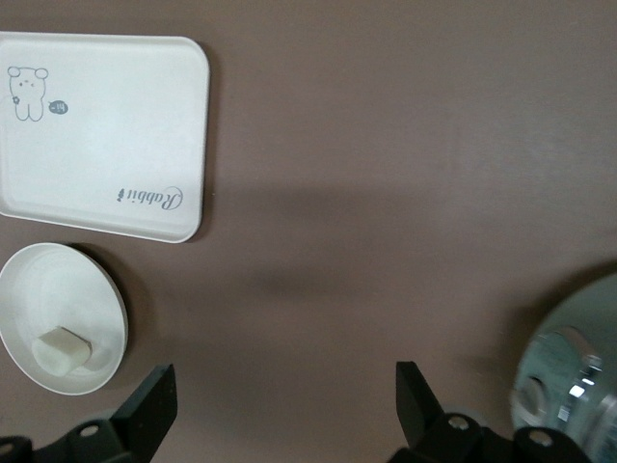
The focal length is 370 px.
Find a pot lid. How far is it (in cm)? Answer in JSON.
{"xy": [570, 376], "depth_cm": 25.8}
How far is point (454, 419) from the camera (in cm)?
10.4
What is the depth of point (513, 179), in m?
0.339
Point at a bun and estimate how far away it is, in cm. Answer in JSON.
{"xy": [63, 350], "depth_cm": 45.2}
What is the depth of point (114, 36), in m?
0.408
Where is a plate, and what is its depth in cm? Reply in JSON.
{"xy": [39, 288], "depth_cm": 48.3}
